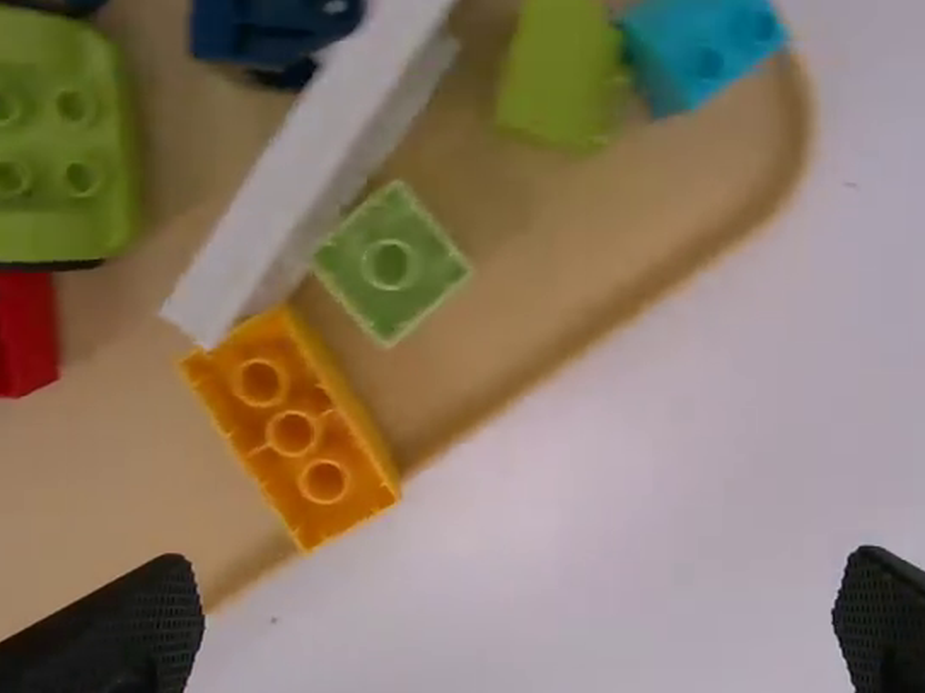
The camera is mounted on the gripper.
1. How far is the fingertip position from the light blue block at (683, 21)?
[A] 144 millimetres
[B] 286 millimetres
[A]
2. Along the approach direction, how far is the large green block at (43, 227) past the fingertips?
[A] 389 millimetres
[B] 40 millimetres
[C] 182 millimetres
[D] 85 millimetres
[D]
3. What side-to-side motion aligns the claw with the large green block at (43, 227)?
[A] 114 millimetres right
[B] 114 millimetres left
[B]
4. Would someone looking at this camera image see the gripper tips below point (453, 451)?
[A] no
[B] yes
[B]
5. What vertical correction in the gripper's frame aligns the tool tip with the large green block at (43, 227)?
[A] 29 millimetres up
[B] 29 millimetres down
[A]
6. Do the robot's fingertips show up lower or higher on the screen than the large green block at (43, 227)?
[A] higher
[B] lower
[B]
